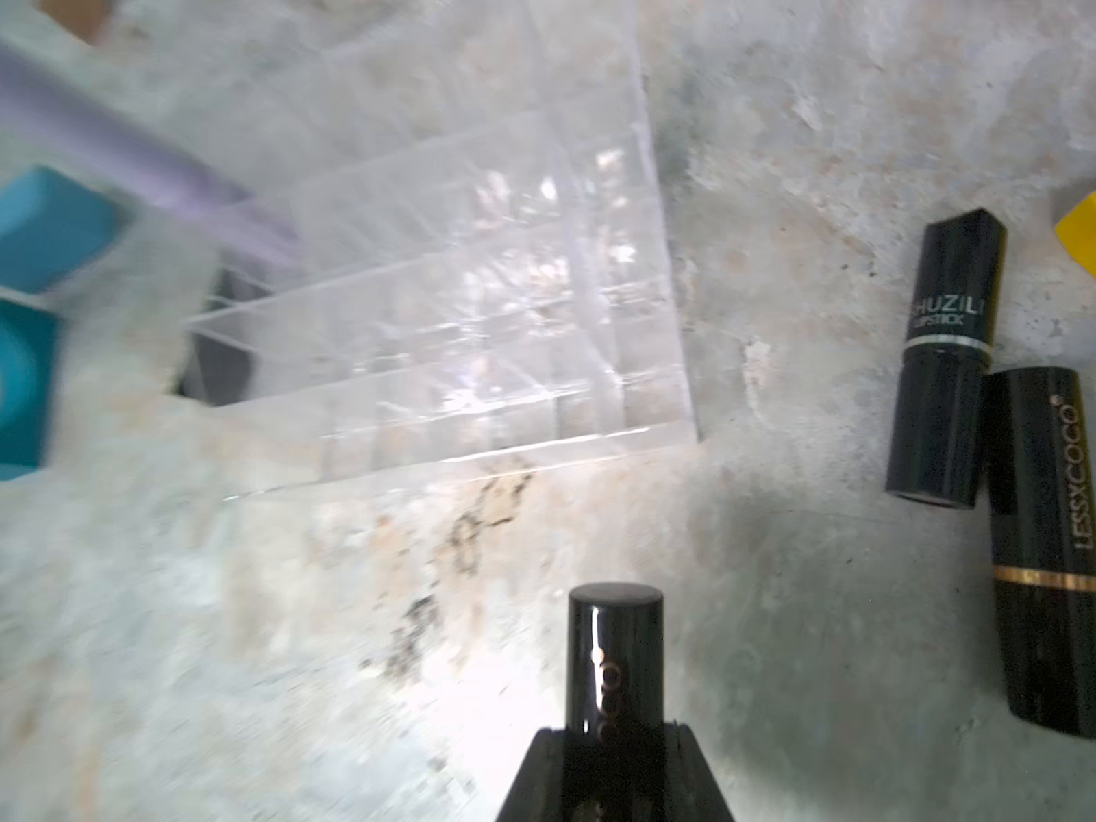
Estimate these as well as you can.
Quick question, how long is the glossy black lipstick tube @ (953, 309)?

6.6 cm.

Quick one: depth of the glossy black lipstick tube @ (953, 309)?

11.1 cm.

